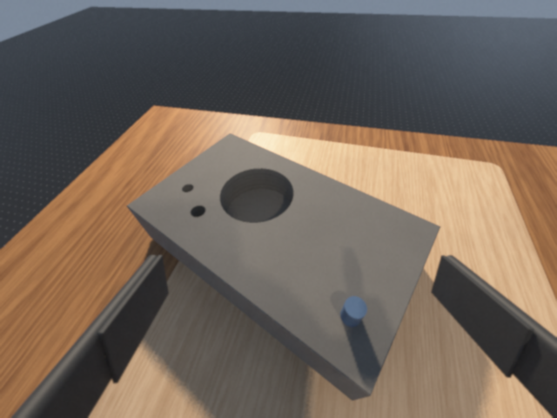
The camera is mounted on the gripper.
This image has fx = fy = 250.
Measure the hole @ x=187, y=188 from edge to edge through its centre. 8 mm
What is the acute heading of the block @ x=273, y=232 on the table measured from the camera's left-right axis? 37°
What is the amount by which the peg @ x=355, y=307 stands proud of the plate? 13 mm
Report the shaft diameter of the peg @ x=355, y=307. 10 mm
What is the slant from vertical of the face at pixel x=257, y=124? 90°
